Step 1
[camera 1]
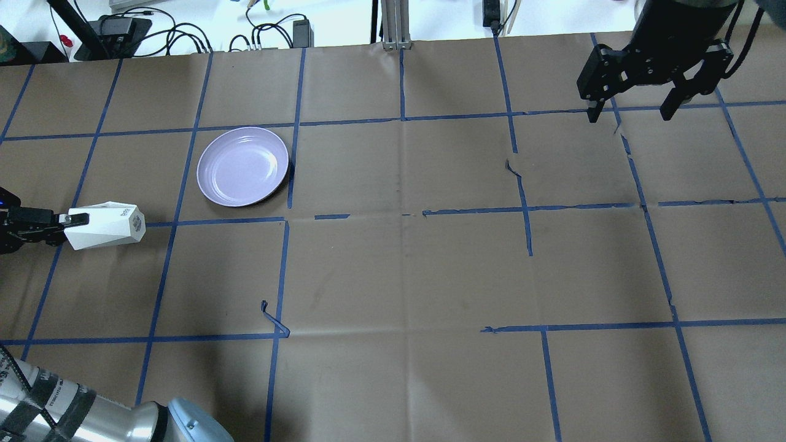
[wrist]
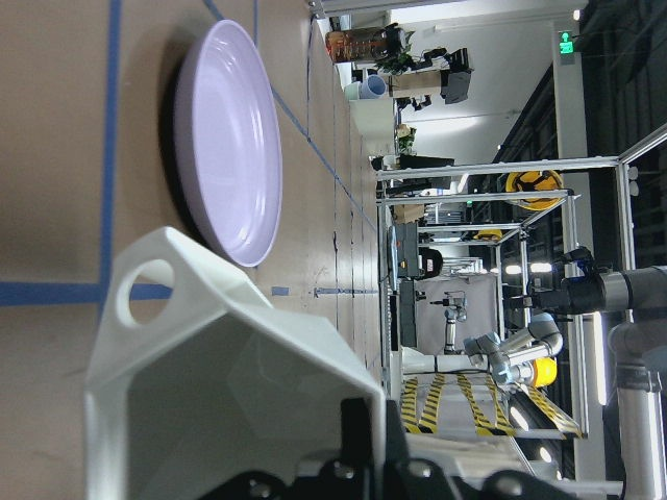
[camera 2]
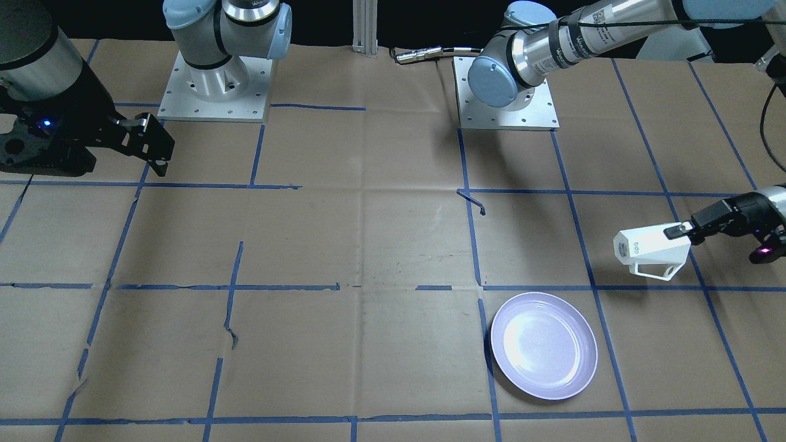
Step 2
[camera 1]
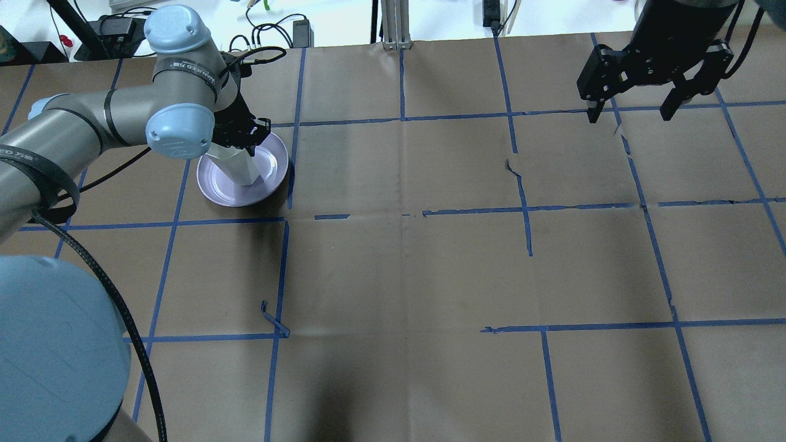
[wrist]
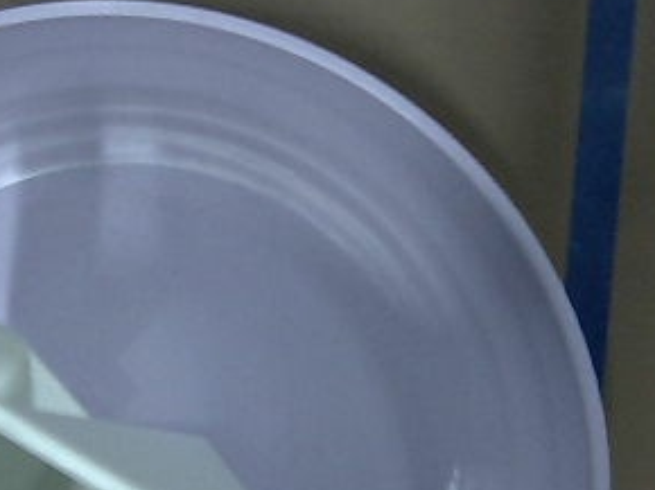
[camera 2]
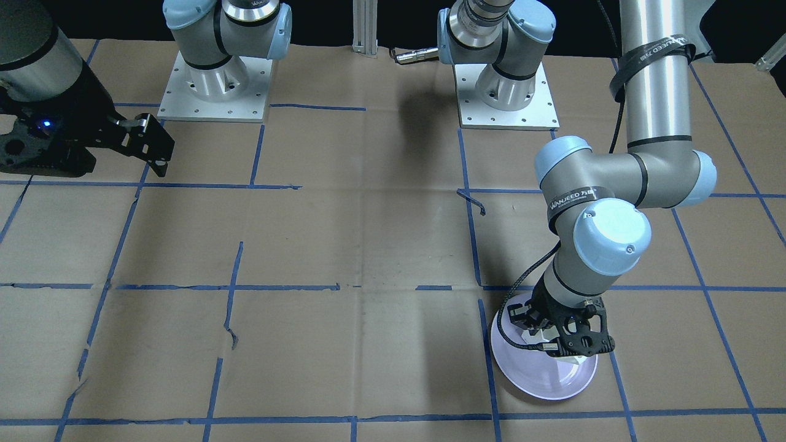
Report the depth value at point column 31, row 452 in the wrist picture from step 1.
20.6cm
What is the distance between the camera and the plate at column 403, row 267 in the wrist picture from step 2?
21.9cm
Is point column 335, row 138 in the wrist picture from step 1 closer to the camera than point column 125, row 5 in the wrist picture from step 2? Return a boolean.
False
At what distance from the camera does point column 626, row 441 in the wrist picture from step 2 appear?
23.4cm
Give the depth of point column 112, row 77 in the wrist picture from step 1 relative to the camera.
26.9cm
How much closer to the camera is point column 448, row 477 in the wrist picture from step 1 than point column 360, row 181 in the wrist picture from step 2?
10.1cm
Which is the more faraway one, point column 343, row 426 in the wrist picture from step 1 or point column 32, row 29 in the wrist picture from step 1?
Point column 32, row 29 in the wrist picture from step 1
